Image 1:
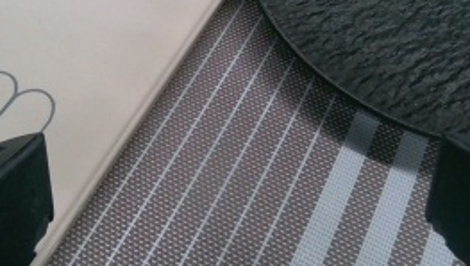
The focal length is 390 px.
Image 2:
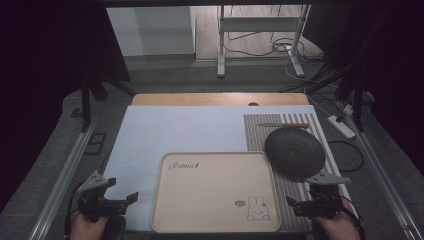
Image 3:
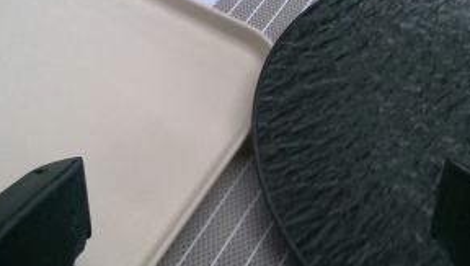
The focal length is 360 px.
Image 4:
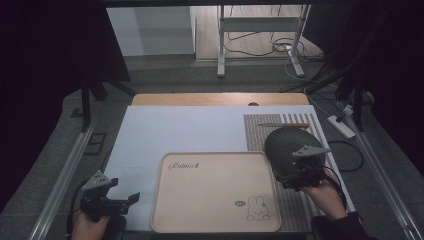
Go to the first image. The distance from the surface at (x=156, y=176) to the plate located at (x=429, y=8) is 16.1 cm.
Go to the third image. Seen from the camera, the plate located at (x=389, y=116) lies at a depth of 18.0 cm.
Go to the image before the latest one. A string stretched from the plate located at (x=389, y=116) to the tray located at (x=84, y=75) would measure 16.7 cm.
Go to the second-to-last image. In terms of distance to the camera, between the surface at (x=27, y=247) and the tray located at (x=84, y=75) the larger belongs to the tray located at (x=84, y=75).
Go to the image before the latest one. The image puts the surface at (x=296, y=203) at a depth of 15.0 cm.
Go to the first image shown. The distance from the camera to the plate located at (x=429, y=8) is 20.4 cm.
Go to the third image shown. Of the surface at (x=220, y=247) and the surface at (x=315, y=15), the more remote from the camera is the surface at (x=315, y=15).
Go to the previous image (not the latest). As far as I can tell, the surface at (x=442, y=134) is 17.7 cm from the camera.
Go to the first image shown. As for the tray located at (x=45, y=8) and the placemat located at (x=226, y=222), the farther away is the tray.
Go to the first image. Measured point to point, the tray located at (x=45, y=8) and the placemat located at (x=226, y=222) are 14.5 cm apart.
